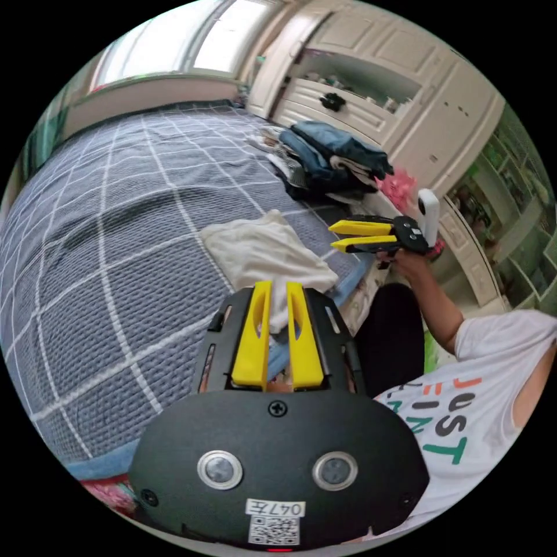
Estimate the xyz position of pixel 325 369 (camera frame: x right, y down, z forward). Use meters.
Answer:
(0.020, 0.038, 0.064)

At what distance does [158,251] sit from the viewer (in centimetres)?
21.8

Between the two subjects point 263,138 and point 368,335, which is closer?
point 368,335

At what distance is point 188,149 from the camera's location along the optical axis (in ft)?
1.35

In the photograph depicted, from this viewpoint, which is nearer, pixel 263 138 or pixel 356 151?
pixel 356 151

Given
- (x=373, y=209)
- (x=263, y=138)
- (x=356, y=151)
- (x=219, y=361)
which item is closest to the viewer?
(x=219, y=361)

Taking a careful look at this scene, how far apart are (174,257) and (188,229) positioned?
0.220ft

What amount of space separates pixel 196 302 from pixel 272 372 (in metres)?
0.14

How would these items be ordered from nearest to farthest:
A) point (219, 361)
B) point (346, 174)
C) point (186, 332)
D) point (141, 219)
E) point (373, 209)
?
point (219, 361), point (186, 332), point (141, 219), point (346, 174), point (373, 209)

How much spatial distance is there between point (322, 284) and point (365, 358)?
0.709 ft

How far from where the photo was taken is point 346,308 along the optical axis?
0.33m

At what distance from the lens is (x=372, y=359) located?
1.025 feet

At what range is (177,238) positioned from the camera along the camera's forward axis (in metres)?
0.24

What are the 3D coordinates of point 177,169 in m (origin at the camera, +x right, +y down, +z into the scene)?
(-0.290, -0.318, 0.339)

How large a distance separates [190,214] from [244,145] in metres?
0.54

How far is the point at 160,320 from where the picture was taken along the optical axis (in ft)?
0.57

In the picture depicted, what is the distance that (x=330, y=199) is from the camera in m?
0.49

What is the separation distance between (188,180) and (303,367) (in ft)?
1.51

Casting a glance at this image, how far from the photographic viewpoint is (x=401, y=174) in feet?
1.89

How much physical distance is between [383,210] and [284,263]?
0.48m

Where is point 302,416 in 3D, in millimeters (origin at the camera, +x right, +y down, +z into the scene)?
(8, 45, 43)

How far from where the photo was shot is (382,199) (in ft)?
1.66

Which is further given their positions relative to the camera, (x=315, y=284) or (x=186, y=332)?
(x=315, y=284)
